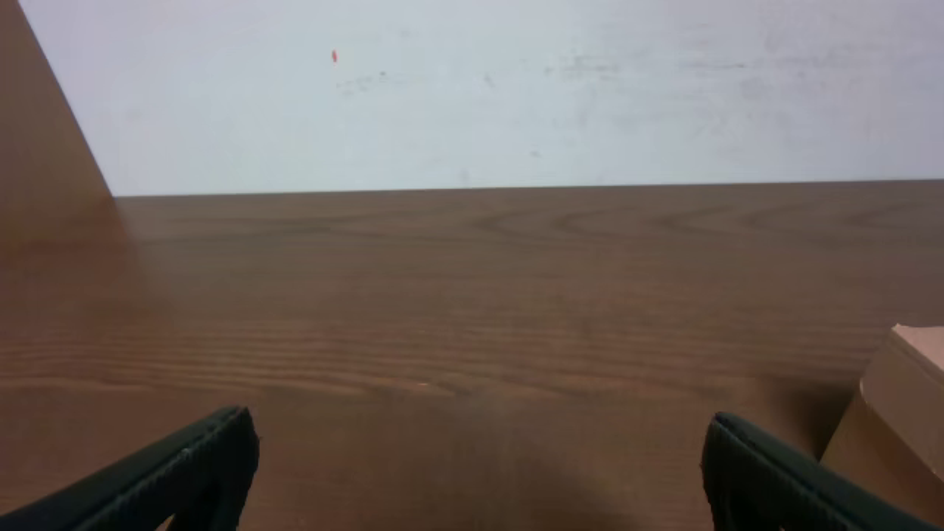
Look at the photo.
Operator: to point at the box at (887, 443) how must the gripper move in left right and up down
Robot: Right: 19.0 centimetres / down: 9.8 centimetres
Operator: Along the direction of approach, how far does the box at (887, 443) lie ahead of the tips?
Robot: 9.1 centimetres
